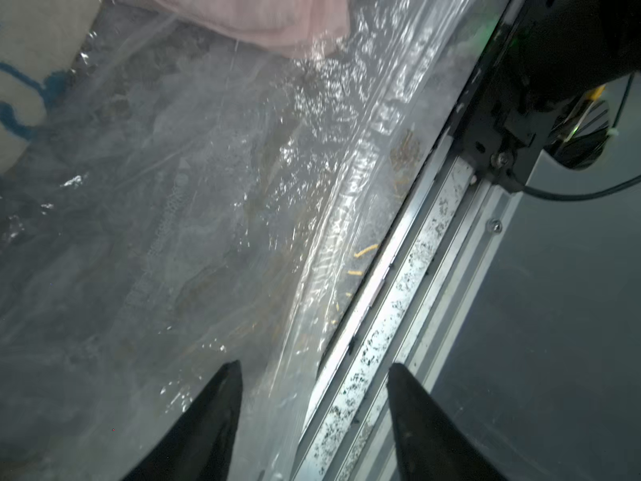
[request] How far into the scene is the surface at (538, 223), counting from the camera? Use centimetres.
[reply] Maybe 23.7 centimetres.
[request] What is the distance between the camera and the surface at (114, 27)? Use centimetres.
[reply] 15.6 centimetres.
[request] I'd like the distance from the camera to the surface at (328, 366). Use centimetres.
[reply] It's about 19.9 centimetres away.
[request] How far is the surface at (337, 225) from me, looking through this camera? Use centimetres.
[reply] I'd estimate 19.6 centimetres.
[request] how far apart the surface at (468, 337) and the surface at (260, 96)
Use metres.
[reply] Roughly 0.235 metres in a straight line.
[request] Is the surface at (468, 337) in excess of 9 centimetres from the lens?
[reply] Yes.
